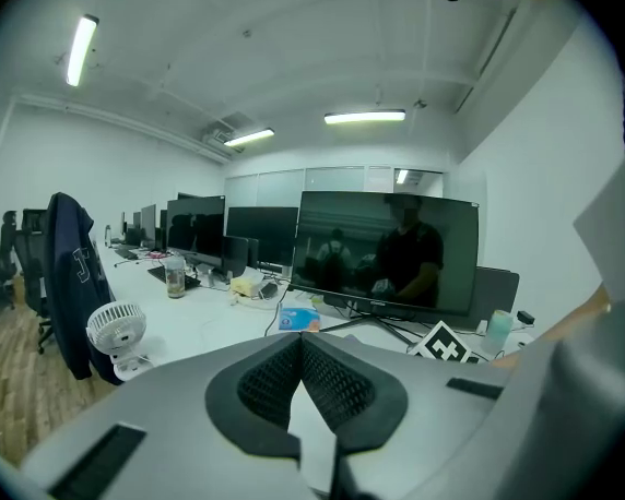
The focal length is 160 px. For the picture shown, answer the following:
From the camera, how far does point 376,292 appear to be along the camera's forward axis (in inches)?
20.30

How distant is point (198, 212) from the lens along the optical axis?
2.654 feet

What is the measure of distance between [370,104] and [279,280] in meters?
3.714

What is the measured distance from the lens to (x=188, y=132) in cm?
297.5

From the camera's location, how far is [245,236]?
1.178 metres

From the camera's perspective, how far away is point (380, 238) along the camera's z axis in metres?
0.527

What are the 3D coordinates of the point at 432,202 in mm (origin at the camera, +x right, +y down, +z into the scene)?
(401, -159, 484)

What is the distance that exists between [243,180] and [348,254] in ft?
14.607

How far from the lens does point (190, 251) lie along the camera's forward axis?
867 mm

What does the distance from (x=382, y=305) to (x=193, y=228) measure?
1024 millimetres

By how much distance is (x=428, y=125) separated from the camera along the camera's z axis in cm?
251.9

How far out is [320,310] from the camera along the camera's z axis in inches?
26.78

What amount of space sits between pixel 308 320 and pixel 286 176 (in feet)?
12.201

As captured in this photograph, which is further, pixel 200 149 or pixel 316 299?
pixel 200 149

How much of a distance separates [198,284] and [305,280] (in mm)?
598

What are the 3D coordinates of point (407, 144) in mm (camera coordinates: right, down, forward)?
(1875, -2065, 2735)

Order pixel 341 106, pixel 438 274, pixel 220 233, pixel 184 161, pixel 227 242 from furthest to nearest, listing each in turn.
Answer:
pixel 184 161, pixel 341 106, pixel 227 242, pixel 220 233, pixel 438 274

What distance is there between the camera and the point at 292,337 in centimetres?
9.6

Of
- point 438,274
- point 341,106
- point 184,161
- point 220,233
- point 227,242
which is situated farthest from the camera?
point 184,161

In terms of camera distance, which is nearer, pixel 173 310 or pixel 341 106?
pixel 173 310

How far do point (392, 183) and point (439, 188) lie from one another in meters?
0.965

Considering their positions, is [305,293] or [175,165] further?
[175,165]

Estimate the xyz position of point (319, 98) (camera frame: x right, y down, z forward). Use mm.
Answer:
(185, -2991, 2623)
